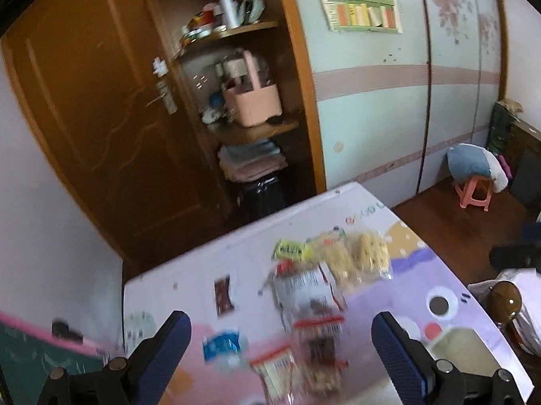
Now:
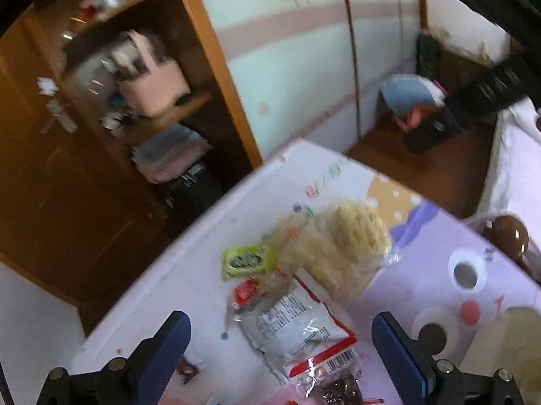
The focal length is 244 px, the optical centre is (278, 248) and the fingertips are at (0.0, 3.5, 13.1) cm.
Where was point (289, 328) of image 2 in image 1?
[304, 292]
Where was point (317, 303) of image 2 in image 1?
[326, 285]
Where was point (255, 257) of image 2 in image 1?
[298, 250]
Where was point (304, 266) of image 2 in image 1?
[326, 261]
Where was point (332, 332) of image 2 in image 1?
[329, 305]
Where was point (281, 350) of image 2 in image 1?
[294, 303]
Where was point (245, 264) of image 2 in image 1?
[290, 252]
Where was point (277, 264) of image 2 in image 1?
[310, 257]
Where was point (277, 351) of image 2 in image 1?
[291, 304]
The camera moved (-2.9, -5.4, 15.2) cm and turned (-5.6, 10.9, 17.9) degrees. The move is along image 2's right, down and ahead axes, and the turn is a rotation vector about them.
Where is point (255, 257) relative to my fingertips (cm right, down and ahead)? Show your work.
Same point in image 1: (298, 250)
Lens distortion: small
With the camera's turn undone = (298, 250) rotated by (5.6, -10.9, -17.9) degrees = (248, 227)
Disparity in y = 227 - 257 = -30 px
Pixels from centre = 227 - 248 = -21 px
Depth = (focal length * move down - pixels from centre * move ahead) / disparity = (244 * (-5.4) - (-21) * 15.2) / (-30) = (-1317.6 - (-319.2)) / (-30) = -998.4 / (-30) = 33.3 cm
Right of the camera = (x - centre x) * depth / focal length = (255 - 278) * 33.3 / 244 = -3.1 cm
Down from the camera = (y - centre y) * depth / focal length = (257 - 248) * 33.3 / 244 = 1.2 cm
Offset = (right, down, depth) - fingertips = (-3.1, 1.2, 33.3) - (0.0, 3.5, 13.1) = (-3.1, -2.3, 20.2) cm
Between the fingers? no
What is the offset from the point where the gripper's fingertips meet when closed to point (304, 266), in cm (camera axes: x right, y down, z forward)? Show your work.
Same point in image 1: (326, 261)
Lens distortion: small
With the camera's turn undone = (326, 261) rotated by (5.6, -10.9, -17.9) degrees = (278, 229)
Disparity in y = 229 - 266 = -37 px
Pixels from centre = 229 - 248 = -19 px
Depth = (focal length * move down - pixels from centre * move ahead) / disparity = (244 * (-5.4) - (-19) * 15.2) / (-37) = (-1317.6 - (-288.8)) / (-37) = -1028.8 / (-37) = 27.8 cm
Right of the camera = (x - centre x) * depth / focal length = (304 - 278) * 27.8 / 244 = 3.0 cm
Down from the camera = (y - centre y) * depth / focal length = (266 - 248) * 27.8 / 244 = 2.1 cm
Offset = (right, down, depth) - fingertips = (3.0, 2.1, 27.8) - (0.0, 3.5, 13.1) = (3.0, -1.4, 14.7) cm
Between the fingers? no
